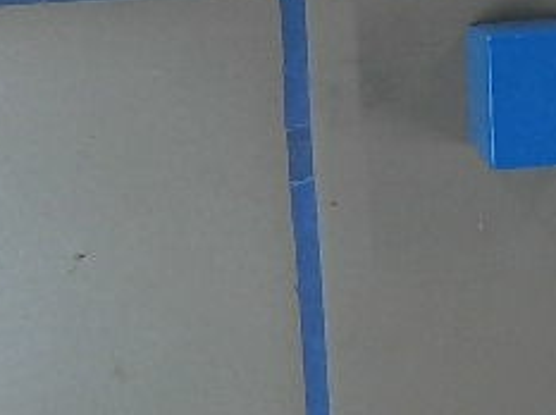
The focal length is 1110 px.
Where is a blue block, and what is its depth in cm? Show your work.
Position in the image: (547, 77)
Edges: (546, 20), (546, 165)
Span in the image = 165 - 20 = 145 px
Real span ≈ 5.2 cm
Depth = focal length · real span / span in the image = 1110 · 5.2 / 145 = 39.8 cm
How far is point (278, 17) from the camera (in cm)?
43.9
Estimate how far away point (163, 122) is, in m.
0.446
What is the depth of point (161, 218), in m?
0.453
